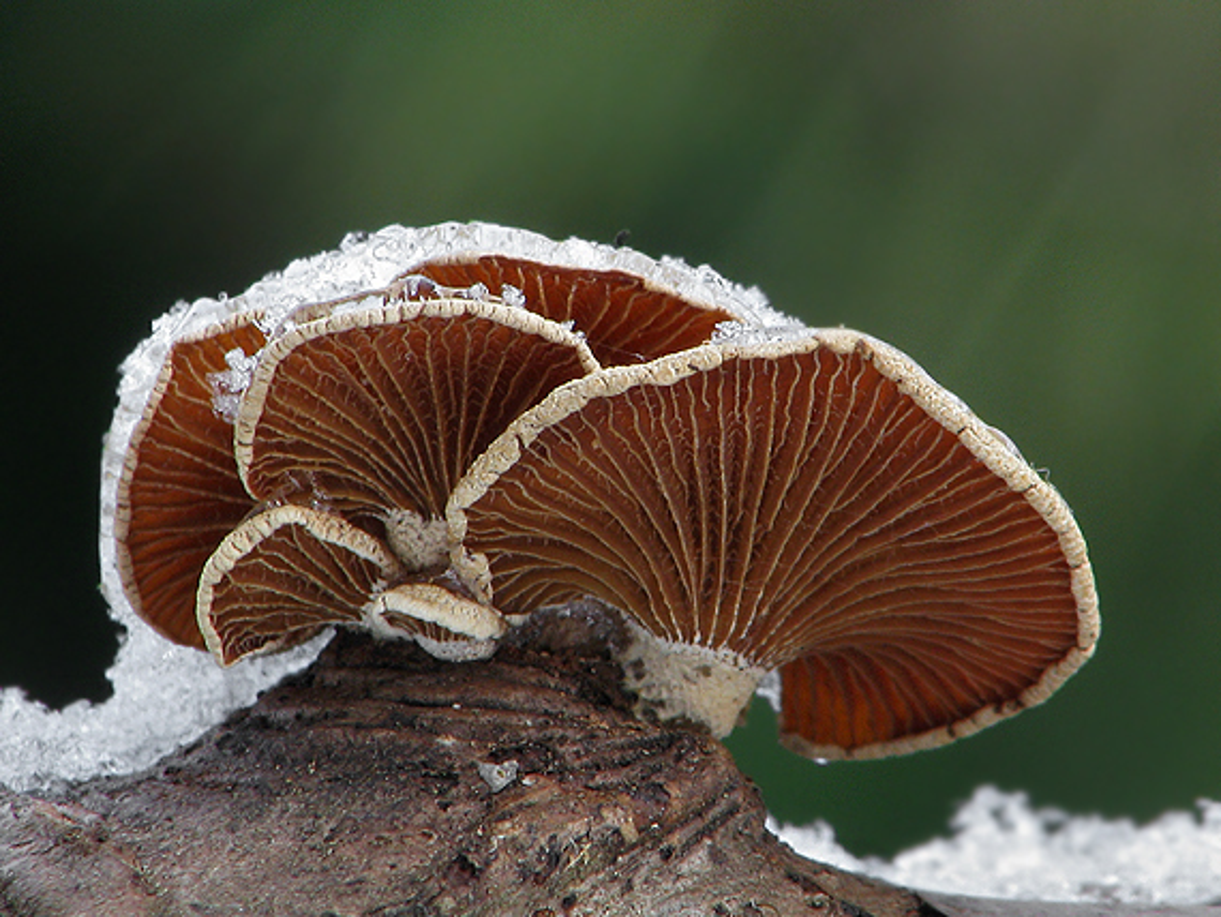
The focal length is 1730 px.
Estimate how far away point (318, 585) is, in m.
0.052
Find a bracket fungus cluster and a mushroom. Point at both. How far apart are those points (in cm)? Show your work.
Bracket fungus cluster: at (598, 491), depth ≈ 4.8 cm
Mushroom: at (789, 543), depth ≈ 4.9 cm
Gap across the image ≈ 0.6 cm
Depth gap = 4.9 - 4.8 = 0.1 cm
Straight-line distance = √(gap across the image² + depth gap²) = √(0.6² + 0.1²) = 0.6 cm
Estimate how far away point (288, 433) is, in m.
0.049
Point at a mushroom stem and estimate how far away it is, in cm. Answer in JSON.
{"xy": [688, 680], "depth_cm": 5.3}
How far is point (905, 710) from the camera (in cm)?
5.9
